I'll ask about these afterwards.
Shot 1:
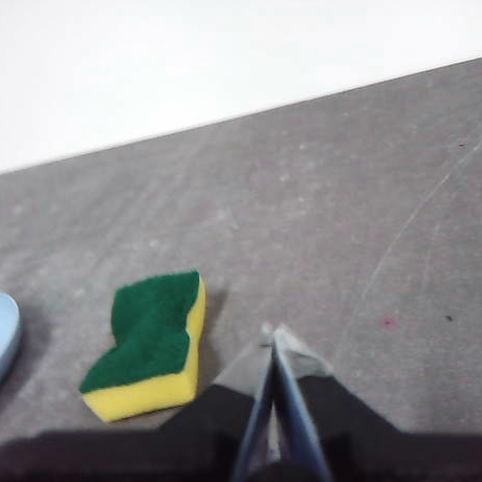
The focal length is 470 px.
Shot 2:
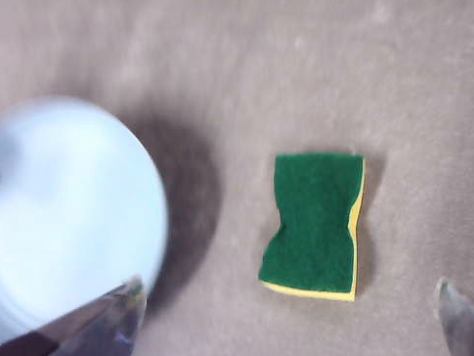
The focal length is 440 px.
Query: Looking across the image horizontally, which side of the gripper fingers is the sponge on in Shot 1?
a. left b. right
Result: a
